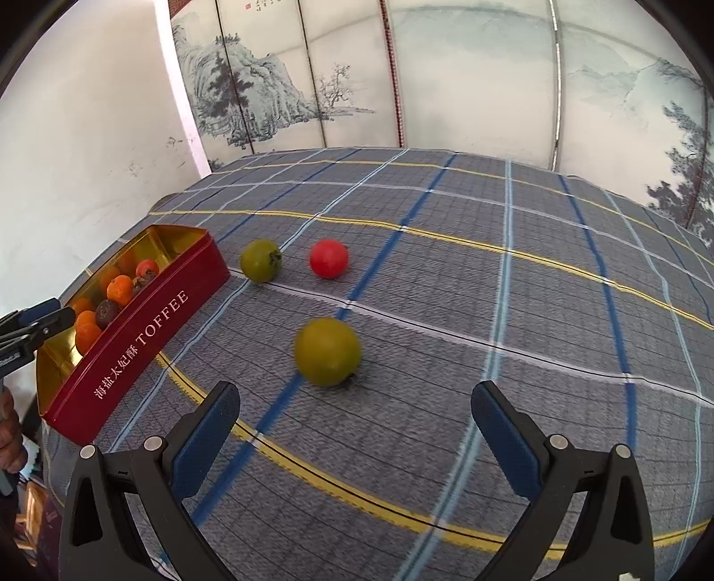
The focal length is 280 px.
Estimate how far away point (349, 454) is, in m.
0.122
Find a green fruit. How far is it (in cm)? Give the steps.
Pixel: (328, 350)
Edges: (304, 325), (347, 376)
Size in pixels = √((347 − 304)² + (376 − 325)²) = 67 px
Real size ≈ 3.4 cm
Depth = focal length × real size / size in pixels = 280 × 3.4 / 67 = 14.2 cm
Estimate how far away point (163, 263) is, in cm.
29.9
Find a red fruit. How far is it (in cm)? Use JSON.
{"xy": [147, 265], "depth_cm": 25.1}
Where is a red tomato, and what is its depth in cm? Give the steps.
Pixel: (328, 255)
Edges: (309, 258), (348, 258)
Size in pixels = 348 − 309 = 39 px
Real size ≈ 3.1 cm
Depth = focal length × real size / size in pixels = 280 × 3.1 / 39 = 22.3 cm
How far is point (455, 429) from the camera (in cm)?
12.3
